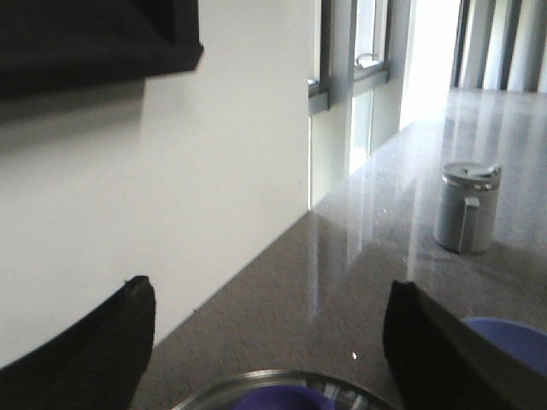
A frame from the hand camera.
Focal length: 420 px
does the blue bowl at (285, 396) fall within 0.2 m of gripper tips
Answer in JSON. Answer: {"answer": true}
